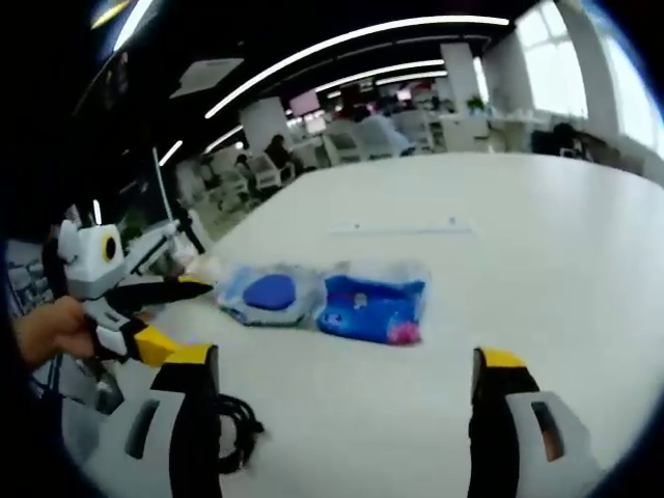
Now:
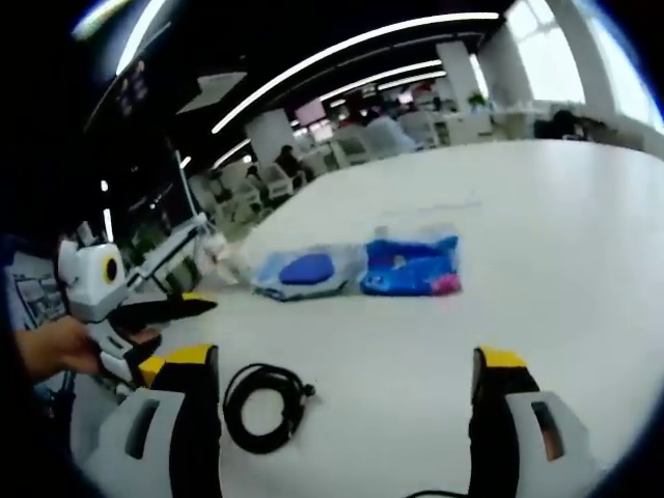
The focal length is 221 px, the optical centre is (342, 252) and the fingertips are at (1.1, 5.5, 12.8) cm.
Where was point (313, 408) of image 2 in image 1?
[263, 443]
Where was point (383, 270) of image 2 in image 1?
[342, 307]
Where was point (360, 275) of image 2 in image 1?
[318, 310]
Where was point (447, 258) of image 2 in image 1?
[411, 304]
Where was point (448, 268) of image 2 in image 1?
[411, 315]
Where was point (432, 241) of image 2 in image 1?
[397, 281]
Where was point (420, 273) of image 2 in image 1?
[380, 317]
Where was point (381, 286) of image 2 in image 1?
[338, 326]
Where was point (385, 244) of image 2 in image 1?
[346, 280]
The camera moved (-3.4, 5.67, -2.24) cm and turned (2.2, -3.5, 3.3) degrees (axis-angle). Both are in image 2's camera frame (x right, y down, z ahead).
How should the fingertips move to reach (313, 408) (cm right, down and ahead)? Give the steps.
Match in image 1: (263, 443)
Lens distortion: too large to triangulate
Estimated depth: about 17.7 cm
Right of the camera: about -2.9 cm
Down from the camera: about 15.3 cm
Offset = (right, down, depth) - fingertips = (-2.9, 15.3, 17.7) - (1.1, 5.5, 12.8) = (-4.0, 9.8, 4.9) cm
Would the fingertips close on that exact spot? no
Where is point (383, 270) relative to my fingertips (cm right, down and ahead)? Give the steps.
Match in image 1: (342, 307)
Lens distortion: small
Corrected for the turn = (342, 307) rotated by (-2.2, 3.5, -3.3) degrees = (359, 316)
Parallax in y = 316 - 270 = 46 px
Pixels from centre = 316 - 252 = 64 px
Depth = (focal length * move down - pixels from centre * move ahead) / parallax = (221 * 5.67 - 64 * (-2.24)) / 46 = (1253.07 - (-143.36)) / 46 = 1396.43 / 46 = 30.4 cm
Right of the camera = (x - centre x) * depth / focal length = (383 - 342) * 30.4 / 221 = 5.6 cm
Down from the camera = (y - centre y) * depth / focal length = (270 - 252) * 30.4 / 221 = 2.5 cm
Offset = (right, down, depth) - fingertips = (5.6, 2.5, 30.4) - (1.1, 5.5, 12.8) = (4.5, -3.0, 17.6) cm
Would the fingertips close on that exact spot? no
